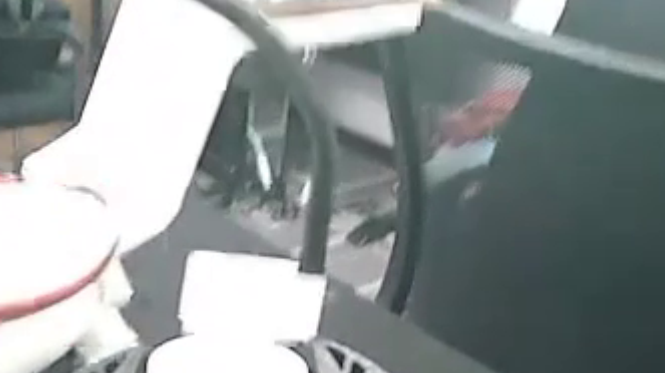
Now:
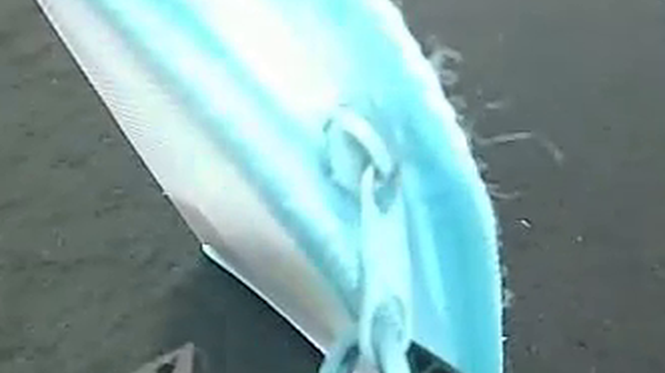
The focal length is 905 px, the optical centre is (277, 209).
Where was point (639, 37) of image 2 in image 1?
out of view
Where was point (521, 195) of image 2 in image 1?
out of view
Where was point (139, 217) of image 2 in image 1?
out of view
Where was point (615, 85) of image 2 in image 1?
out of view
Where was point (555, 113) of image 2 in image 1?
out of view
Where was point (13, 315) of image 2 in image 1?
out of view
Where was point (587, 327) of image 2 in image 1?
out of view
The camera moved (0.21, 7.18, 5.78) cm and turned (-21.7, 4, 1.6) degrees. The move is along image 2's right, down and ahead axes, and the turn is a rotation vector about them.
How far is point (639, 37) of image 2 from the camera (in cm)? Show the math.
Same point in image 1: out of view, so can't triangulate
Depth ≈ 42.3 cm
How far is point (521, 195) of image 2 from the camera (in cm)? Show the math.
Same point in image 1: out of view, so can't triangulate
Depth ≈ 34.5 cm
